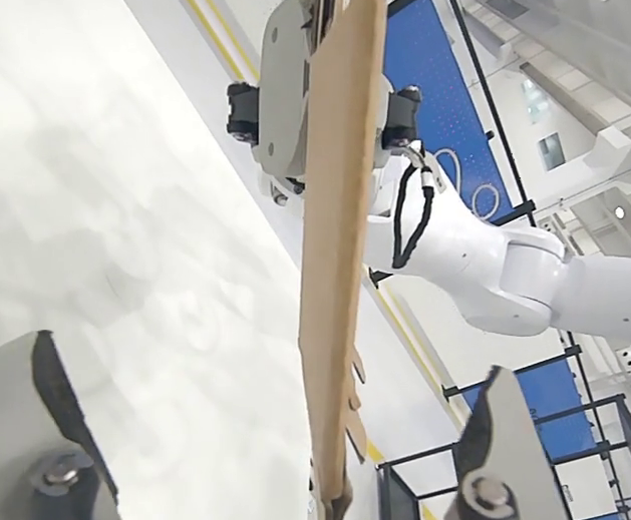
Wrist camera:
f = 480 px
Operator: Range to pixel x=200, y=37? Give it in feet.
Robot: 8.8 feet
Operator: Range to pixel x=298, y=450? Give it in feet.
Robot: 1.6 feet
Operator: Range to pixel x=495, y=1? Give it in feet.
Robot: 22.3 feet
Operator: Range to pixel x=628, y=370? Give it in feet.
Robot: 14.0 feet
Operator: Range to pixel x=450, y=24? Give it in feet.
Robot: 9.0 feet
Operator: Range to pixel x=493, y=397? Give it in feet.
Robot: 0.4 feet
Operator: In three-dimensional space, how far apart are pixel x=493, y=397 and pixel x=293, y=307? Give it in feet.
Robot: 1.8 feet
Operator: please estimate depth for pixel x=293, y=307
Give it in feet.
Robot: 2.2 feet
